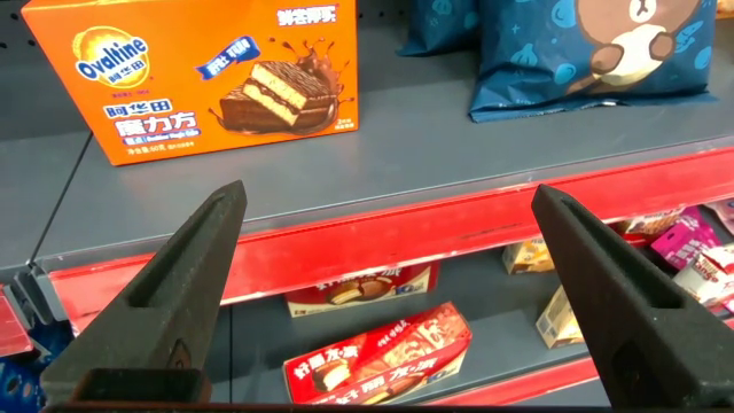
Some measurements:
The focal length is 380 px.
Estimate the distance from the camera to the point at 45,210. Answer in a sentence.
In this image, the depth of the point at 45,210 is roughly 0.232m.
Would the point at 288,367 be more than 0.3m from the camera in this shot? Write 1 for yes and 0 for no.
1
Which is the far one, the point at 575,82 or the point at 271,244? Answer in a sentence.
Between the point at 271,244 and the point at 575,82, the one that lies farther from the camera is the point at 575,82.
Estimate depth: the point at 434,101. Answer in a sentence.
From where the picture was taken, the point at 434,101 is about 0.327m away.
I need to know if the point at 459,138 is closer than 0.1m to the camera. Write 1 for yes and 0 for no.
0
Estimate the camera's range to the point at 723,115. Tell me briefly.
The camera depth at the point at 723,115 is 0.297m.
distance from the point at 434,101 to the point at 575,82? Answer in a sentence.
The real-world distance between the point at 434,101 and the point at 575,82 is approximately 0.110m.
Any idea how far the point at 459,138 is from the point at 271,244? Answer in a sentence.
Going straight from the point at 459,138 to the point at 271,244 covers 0.161m.
